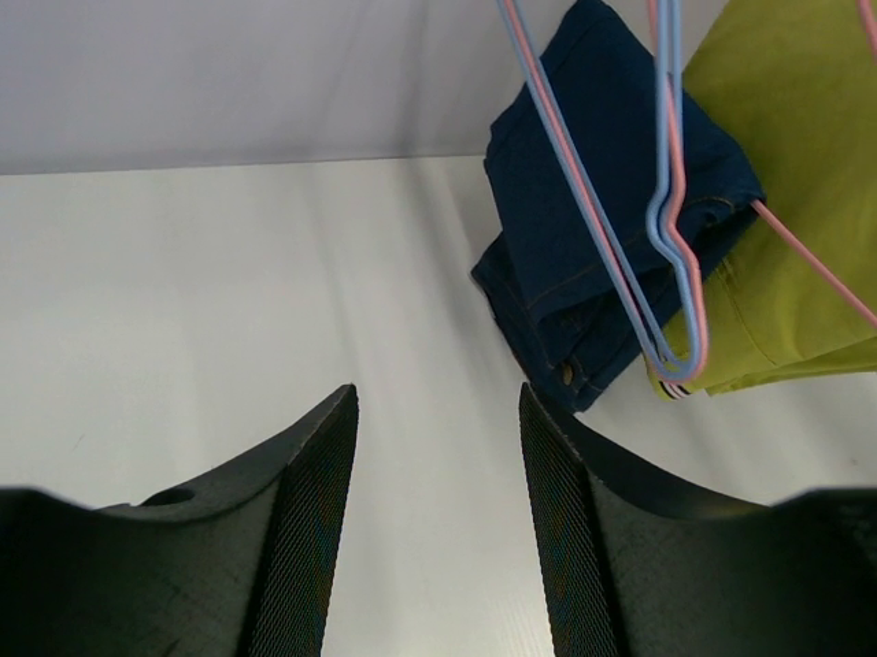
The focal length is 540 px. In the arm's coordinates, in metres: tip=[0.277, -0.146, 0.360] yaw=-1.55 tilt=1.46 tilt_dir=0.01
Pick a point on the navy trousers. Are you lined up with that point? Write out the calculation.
Navy trousers: pixel (603, 178)
Spot straight below the gripper: (372, 585)
Gap right in the image ≈ 0.143 m
Gap up in the image ≈ 0.250 m
Image right, in the arm's axes = (cos(yaw), sin(yaw)) = (cos(-1.55), sin(-1.55)) = (0.021, -1.000)
Image up, in the arm's axes = (-sin(yaw), cos(yaw)) = (1.000, 0.021)
Move = gap right × image right + gap up × image up = 0.143 × (0.021, -1.000) + 0.250 × (1.000, 0.021) = (0.253, -0.138) m
Target = tip + move = (0.277, -0.146) + (0.253, -0.138) = (0.530, -0.284) m
Distance to move = √(0.253² + (-0.138)²) = 0.288 m
Lined up (within 0.02 m)? 0.288 ≥ 0.02, so no
